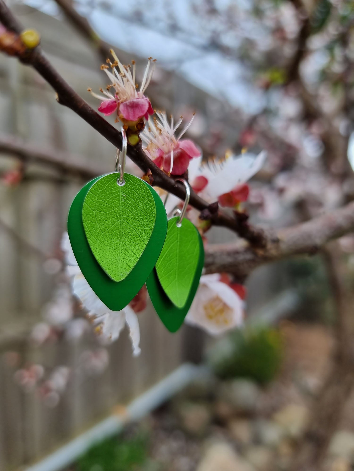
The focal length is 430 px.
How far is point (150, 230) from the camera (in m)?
0.106
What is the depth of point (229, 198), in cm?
15.2
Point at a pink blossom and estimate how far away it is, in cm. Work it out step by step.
Location: (125, 91)
Endpoints: (113, 52), (128, 124)
Apparent size = √((128 - 113)² + (124 - 52)²) = 74 px
True size ≈ 1.8 cm
Depth = focal length · true size / apparent size = 430 · 1.8 / 74 = 10.5 cm
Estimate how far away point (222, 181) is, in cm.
13.6
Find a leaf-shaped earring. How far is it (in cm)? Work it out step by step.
Location: (117, 234)
Endpoints: (114, 310), (122, 131)
Apparent size = √((122 - 114)² + (310 - 131)²) = 179 px
True size ≈ 4.4 cm
Depth = focal length · true size / apparent size = 430 · 4.4 / 179 = 10.6 cm
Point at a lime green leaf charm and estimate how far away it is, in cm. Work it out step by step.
Location: (94, 269)
Endpoints: (90, 181), (129, 301)
Apparent size = √((129 - 90)² + (301 - 181)²) = 126 px
True size ≈ 3.1 cm
Depth = focal length · true size / apparent size = 430 · 3.1 / 126 = 10.6 cm
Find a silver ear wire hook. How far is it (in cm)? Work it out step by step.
Location: (121, 159)
Endpoints: (120, 185), (123, 128)
Apparent size = √((123 - 120)² + (185 - 128)²) = 57 px
True size ≈ 1.4 cm
Depth = focal length · true size / apparent size = 430 · 1.4 / 57 = 10.6 cm
